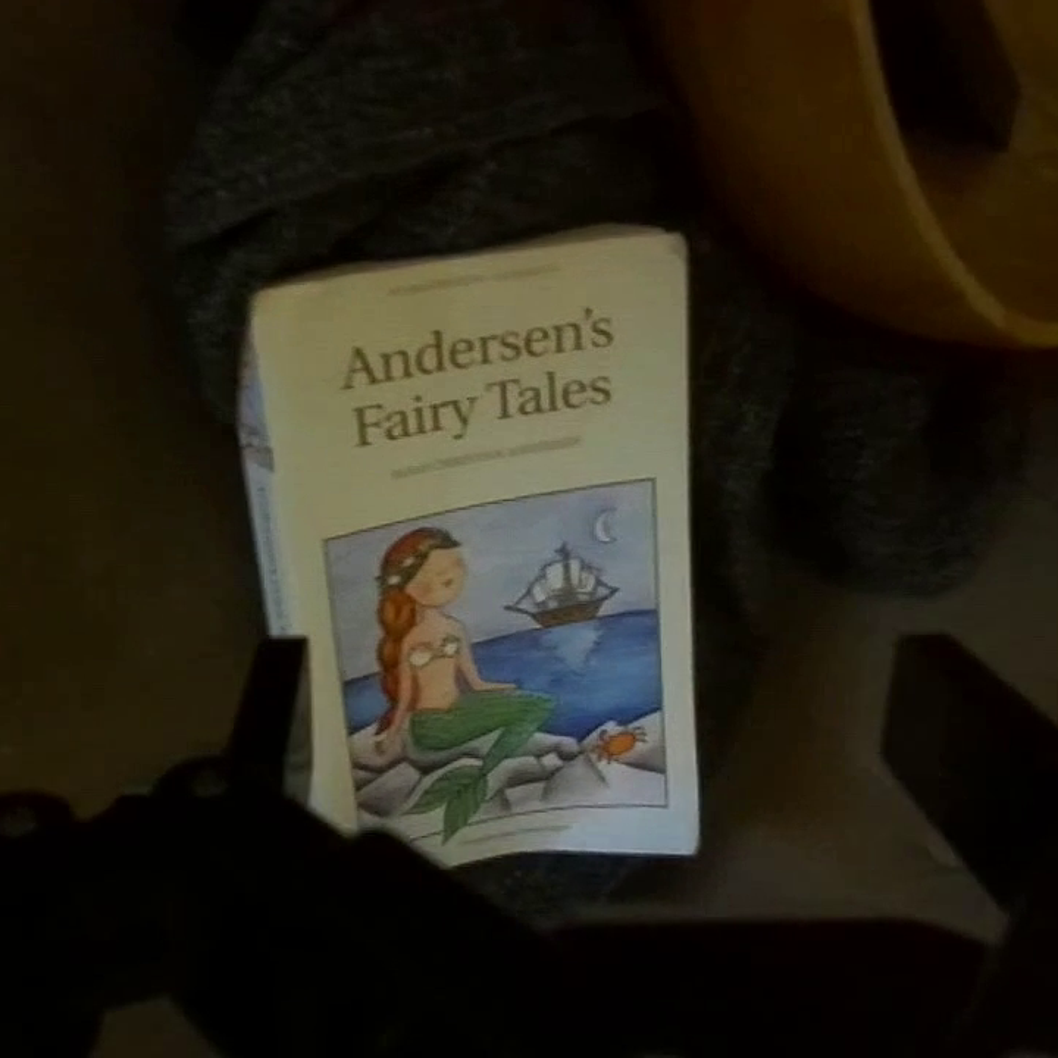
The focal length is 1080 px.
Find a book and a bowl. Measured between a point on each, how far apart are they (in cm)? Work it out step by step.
Book: at (487, 428), depth ≈ 31.4 cm
Bowl: at (803, 177), depth ≈ 30.0 cm
Difference across the image ≈ 11.1 cm
Depth difference = 31.4 - 30.0 = 1.4 cm
Straight-line distance = sqrt(difference across the image^2 + depth difference^2) = sqrt(11.1^2 + 1.4^2) = 11.2 cm
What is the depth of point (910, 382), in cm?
36.8
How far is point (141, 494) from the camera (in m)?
0.31
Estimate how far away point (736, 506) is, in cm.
34.4
